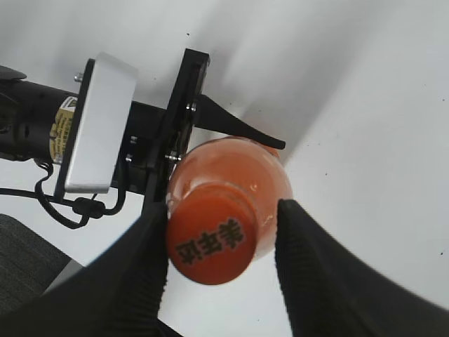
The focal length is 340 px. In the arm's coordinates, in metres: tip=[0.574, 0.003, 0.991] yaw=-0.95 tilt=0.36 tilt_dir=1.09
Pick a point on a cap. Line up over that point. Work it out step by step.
Cap: pixel (210, 242)
Spot straight below the gripper: (222, 227)
Error right in the picture: about -0.001 m
Error up in the picture: about 0.001 m
Picture right, in the arm's axes = (cos(yaw), sin(yaw)) = (cos(-0.95), sin(-0.95)) = (0.582, -0.813)
Picture up, in the arm's axes = (-sin(yaw), cos(yaw)) = (0.813, 0.582)
Move = error right * picture right + error up * picture up = -0.001 * (0.582, -0.813) + 0.001 * (0.813, 0.582) = (0.000, 0.001) m
Goal = tip + move = (0.574, 0.003) + (0.000, 0.001) = (0.574, 0.004) m
Distance to move = sqrt(0.000^2 + 0.001^2) = 0.001 m
Lined up to begin with (within 0.02 m)? 0.001 < 0.02, so yes
